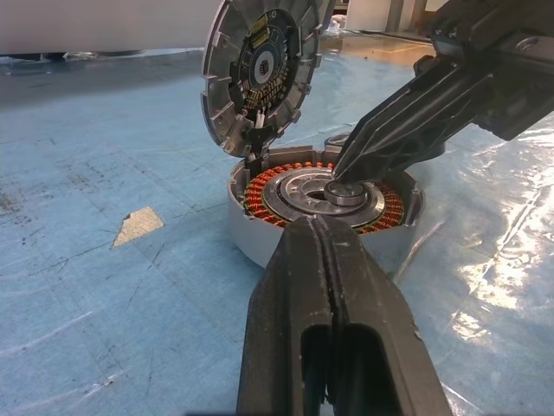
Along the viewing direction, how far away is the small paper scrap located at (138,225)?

Around 18.5 cm.

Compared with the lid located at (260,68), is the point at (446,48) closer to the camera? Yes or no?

Yes.

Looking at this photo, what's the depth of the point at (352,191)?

Around 16.4 cm.

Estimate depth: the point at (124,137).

Around 29.0 cm.

